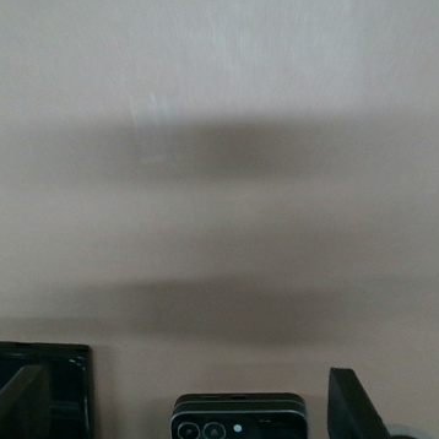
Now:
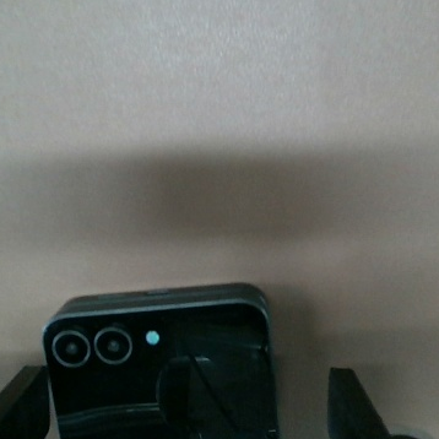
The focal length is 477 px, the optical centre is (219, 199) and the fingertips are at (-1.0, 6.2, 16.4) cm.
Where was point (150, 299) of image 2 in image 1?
[236, 403]
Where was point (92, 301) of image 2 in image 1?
[197, 397]
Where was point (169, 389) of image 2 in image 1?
out of view
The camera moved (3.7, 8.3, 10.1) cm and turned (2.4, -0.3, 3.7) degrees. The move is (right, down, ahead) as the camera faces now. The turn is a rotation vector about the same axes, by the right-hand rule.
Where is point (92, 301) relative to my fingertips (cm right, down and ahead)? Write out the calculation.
Match in image 1: (197, 397)
Lens distortion: small
Corrected for the turn = (197, 397) rotated by (-2.4, 0.3, -3.7) degrees = (213, 422)
Shift in x = 213 − 92 = 121 px
Pixels from centre = 213 − 219 = -6 px
Depth = (focal length × move right − pixels from centre × move ahead) ÷ shift = (477 × 3.7 − (-6) × 10.1) ÷ 121 = (1764.9 − (-60.6)) ÷ 121 = 1825.5 ÷ 121 = 15.1 cm
Right of the camera = (x − centre x) × depth ÷ focal length = (92 − 219) × 15.1 ÷ 477 = -4.0 cm
Down from the camera = (y − centre y) × depth ÷ focal length = (301 − 199) × 15.1 ÷ 477 = 3.2 cm
Offset = (right, down, depth) − fingertips = (-4.0, 3.2, 15.1) − (-1.0, 6.2, 16.4) = (-3.0, -3.0, -1.3) cm
Would closing now pinch that exact spot? no
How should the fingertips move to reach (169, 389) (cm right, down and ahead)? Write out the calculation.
Match in image 1: out of view, so can't triangulate
Depth by eye ≈ 14.2 cm
Right of the camera = (x − centre x) × depth ÷ focal length = (169 − 219) × 14.2 ÷ 477 = -1.5 cm
Down from the camera = (y − centre y) × depth ÷ focal length = (389 − 199) × 14.2 ÷ 477 = 5.7 cm
Offset = (right, down, depth) − fingertips = (-1.5, 5.7, 14.2) − (-1.0, 6.2, 16.4) = (-0.5, -0.5, -2.2) cm
Would closing now pinch that exact spot? yes
